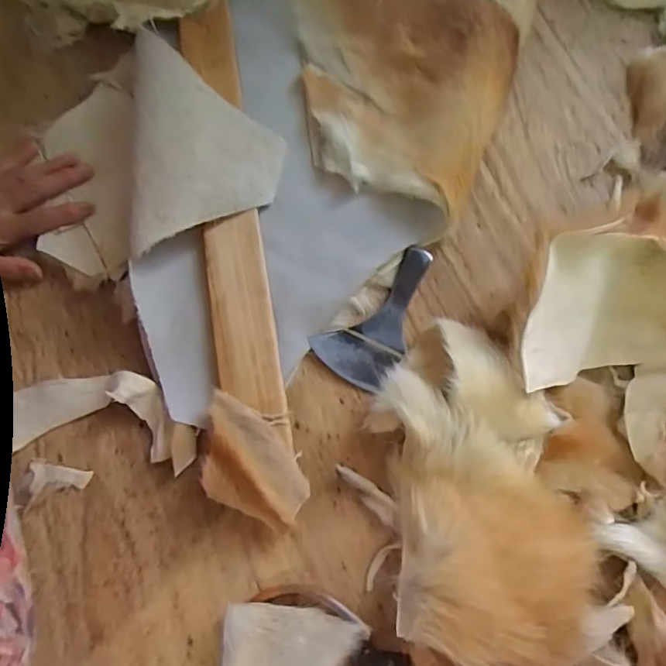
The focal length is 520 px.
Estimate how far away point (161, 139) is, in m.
0.45
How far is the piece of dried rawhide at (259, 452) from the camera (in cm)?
40.2
